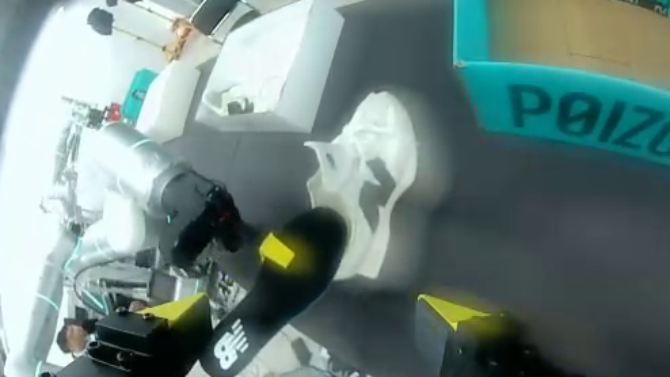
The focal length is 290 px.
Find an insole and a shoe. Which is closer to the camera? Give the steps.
Insole: pixel (281, 293), depth ≈ 31.0 cm
Shoe: pixel (369, 166), depth ≈ 37.2 cm
Depths: 31.0 < 37.2
Closer: insole
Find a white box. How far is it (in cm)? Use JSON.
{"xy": [273, 64], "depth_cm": 67.3}
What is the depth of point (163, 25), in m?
3.579
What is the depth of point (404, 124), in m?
0.395
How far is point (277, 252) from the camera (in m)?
0.329
